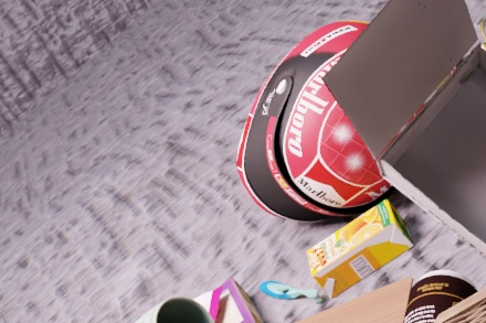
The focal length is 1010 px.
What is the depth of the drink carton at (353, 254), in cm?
118.0
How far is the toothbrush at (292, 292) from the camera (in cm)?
123.1
